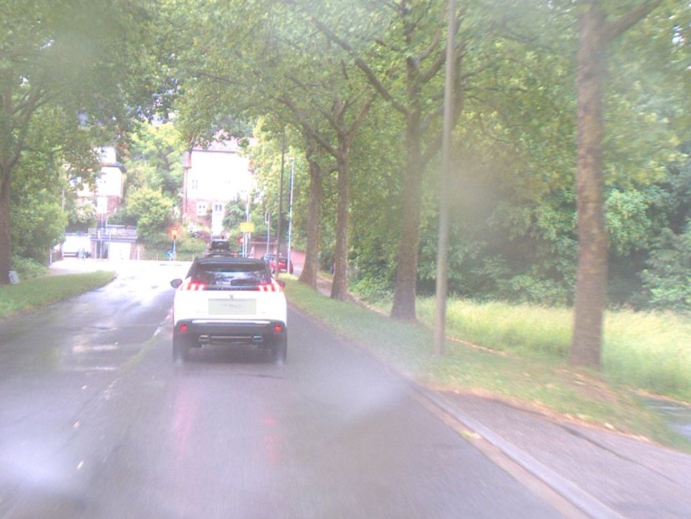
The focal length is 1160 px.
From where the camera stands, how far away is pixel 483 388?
1423 centimetres

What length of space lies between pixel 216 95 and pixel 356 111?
631 centimetres

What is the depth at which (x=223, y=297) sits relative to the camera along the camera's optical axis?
16713 mm

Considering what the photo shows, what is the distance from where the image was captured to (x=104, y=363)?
16.6m

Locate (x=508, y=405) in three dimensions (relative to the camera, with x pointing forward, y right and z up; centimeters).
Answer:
(1323, 184, -158)

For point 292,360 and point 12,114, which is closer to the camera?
point 292,360

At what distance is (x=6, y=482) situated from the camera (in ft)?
25.5

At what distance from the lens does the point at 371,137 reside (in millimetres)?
46365

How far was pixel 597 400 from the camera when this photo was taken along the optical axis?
1451cm

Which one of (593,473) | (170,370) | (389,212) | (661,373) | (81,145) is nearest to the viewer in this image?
(593,473)

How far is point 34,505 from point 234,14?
2020cm

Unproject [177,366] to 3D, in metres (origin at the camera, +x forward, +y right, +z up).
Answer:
(16.26, -2.38, -1.45)

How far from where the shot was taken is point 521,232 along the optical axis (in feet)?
212

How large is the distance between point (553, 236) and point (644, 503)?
56.5 m

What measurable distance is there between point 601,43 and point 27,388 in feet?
31.2

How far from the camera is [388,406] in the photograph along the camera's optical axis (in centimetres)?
1250

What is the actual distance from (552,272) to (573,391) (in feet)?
182

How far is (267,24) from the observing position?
32272 mm

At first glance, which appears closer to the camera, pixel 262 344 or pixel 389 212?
pixel 262 344

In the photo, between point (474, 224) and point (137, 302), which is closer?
point (137, 302)

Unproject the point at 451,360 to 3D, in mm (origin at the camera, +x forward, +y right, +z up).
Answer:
(16594, 1501, -1362)

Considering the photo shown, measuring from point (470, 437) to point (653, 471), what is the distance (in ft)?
5.19

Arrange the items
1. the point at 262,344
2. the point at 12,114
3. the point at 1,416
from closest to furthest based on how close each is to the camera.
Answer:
the point at 1,416 → the point at 262,344 → the point at 12,114
